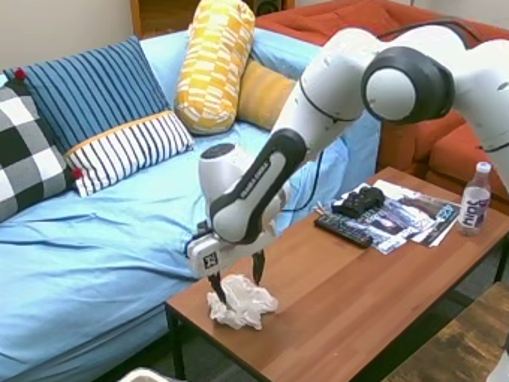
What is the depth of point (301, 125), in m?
0.916
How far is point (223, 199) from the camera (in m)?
1.014
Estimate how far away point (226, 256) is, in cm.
121.2
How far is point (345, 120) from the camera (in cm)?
91.4
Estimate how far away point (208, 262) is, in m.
1.190
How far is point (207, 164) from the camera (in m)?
1.091
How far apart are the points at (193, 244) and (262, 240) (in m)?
0.157
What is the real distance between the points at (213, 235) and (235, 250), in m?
0.062
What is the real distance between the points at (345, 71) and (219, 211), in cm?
32.6
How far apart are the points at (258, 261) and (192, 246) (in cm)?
17.2
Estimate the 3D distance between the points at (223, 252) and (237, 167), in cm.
19.9
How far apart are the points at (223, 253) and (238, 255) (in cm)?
3.8
